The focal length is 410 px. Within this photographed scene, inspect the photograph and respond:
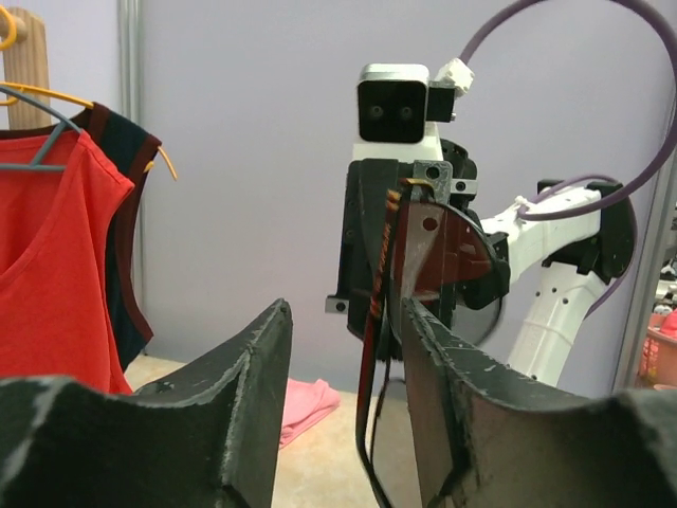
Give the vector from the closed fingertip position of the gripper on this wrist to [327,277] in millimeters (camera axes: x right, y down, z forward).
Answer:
(-35, 29, 708)

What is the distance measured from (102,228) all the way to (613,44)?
82.3 centimetres

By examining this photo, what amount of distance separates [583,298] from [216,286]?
0.709m

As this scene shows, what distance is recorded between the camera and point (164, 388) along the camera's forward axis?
7.2 centimetres

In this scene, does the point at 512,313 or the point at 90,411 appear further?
the point at 512,313

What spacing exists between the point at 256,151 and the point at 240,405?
0.811m

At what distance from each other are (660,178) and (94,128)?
0.874 metres

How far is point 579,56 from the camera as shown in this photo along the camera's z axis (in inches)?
27.66

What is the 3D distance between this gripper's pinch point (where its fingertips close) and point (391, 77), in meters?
0.150

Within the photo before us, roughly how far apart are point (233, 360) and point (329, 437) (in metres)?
0.638

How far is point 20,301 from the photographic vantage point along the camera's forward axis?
16.58 inches

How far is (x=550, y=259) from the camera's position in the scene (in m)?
0.510

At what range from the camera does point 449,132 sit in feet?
2.520

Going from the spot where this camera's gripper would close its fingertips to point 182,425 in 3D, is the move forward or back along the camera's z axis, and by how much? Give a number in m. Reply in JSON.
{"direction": "back", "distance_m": 0.092}

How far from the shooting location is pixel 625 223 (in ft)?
1.583

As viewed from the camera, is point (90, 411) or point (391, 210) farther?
point (391, 210)

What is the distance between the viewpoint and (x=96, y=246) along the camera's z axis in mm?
445

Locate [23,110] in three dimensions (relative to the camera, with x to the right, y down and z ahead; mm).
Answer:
(-390, -175, 498)

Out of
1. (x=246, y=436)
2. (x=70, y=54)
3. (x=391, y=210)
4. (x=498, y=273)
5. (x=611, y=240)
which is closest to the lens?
(x=246, y=436)

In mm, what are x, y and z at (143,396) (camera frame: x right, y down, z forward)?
(-31, 22, 64)

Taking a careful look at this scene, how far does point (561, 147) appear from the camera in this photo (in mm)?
734

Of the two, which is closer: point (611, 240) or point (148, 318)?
point (611, 240)

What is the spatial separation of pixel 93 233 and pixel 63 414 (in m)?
0.472

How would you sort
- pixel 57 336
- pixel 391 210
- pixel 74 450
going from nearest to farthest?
1. pixel 74 450
2. pixel 391 210
3. pixel 57 336

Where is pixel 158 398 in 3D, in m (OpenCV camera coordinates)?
(-0.029, 0.022, 0.063)

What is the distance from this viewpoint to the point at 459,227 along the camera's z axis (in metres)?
0.228

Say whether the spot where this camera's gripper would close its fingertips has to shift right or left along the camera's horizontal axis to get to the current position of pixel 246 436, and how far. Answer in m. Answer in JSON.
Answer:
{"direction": "left", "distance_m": 0.023}
